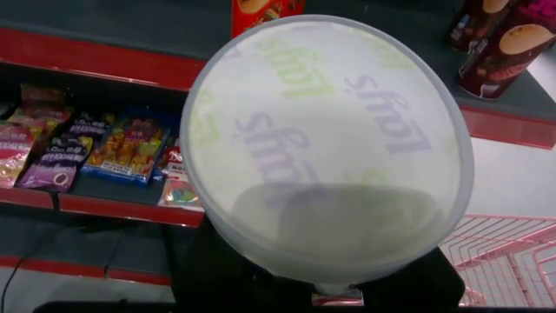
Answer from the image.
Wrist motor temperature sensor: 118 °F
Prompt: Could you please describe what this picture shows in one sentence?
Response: A round, whitish, translucent object with faint purple and green lettering is held in front of store-style shelves stocked with packaged snacks, with pink wire mesh visible at the lower right.

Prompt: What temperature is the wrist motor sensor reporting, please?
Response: It reads 118 °F.

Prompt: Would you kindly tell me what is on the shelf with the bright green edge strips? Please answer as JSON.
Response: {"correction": "The shelf edge strips are red, not bright green.", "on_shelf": "colorful snack packets"}

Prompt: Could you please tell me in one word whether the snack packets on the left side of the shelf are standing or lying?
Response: Lying

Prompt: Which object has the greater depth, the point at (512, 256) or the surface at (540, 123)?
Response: It's the point at (512, 256).

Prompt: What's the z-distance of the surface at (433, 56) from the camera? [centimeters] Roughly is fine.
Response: Somewhere near 46 cm.

